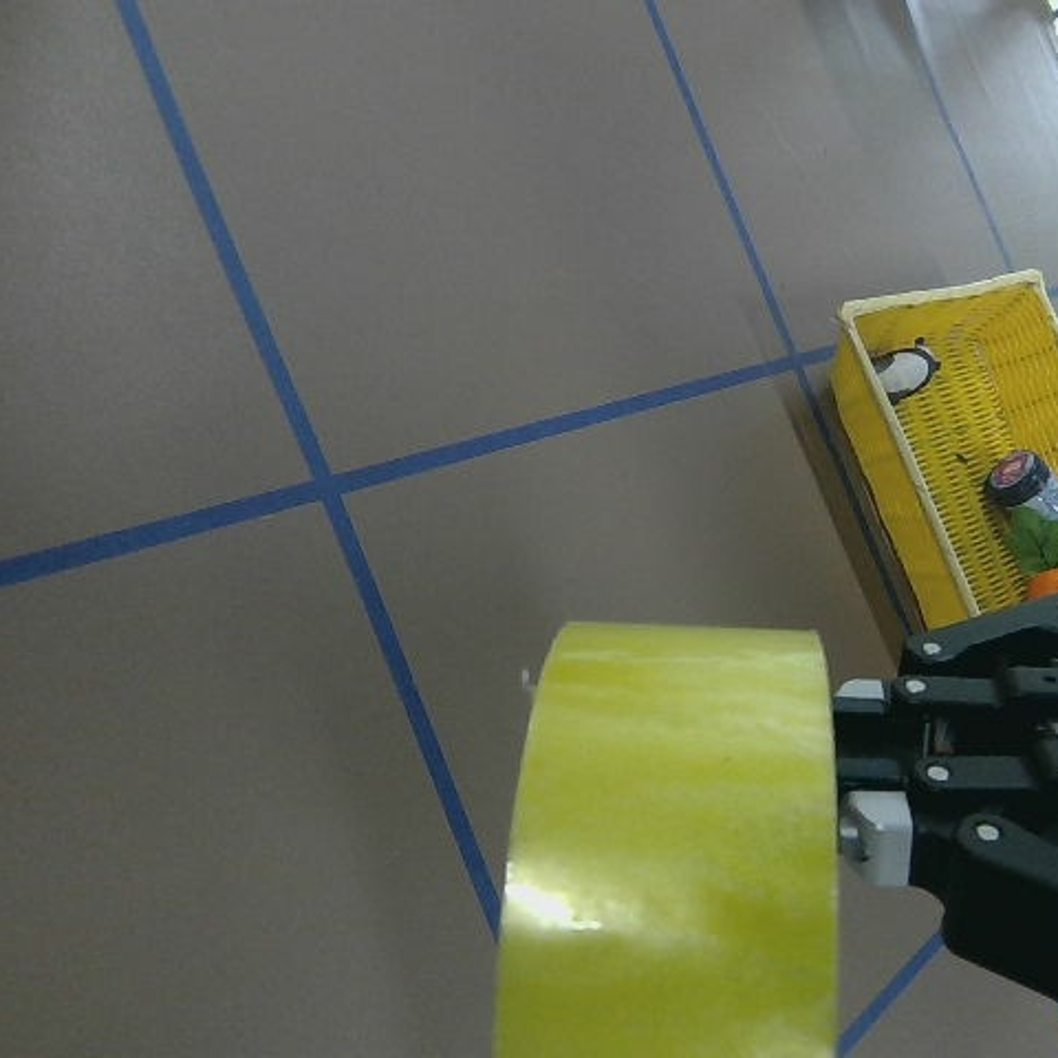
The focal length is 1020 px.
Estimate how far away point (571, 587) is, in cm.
56.3
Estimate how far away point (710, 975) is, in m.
0.162
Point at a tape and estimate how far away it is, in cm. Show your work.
Pixel: (671, 836)
Opposite edges: (510, 840), (836, 840)
Apparent span = 836 - 510 = 326 px
Actual span ~ 5.5 cm
Depth = focal length * actual span / apparent span = 1020 * 5.5 / 326 = 17.2 cm
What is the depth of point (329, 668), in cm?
46.3
